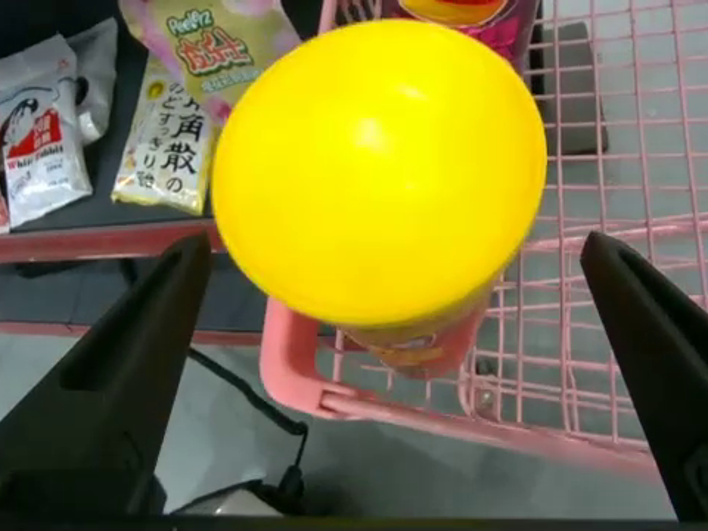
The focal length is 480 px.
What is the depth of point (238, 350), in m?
1.00
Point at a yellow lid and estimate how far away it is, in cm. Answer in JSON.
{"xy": [381, 162], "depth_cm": 8.3}
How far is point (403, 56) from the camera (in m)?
0.09
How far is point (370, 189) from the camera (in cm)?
8.3
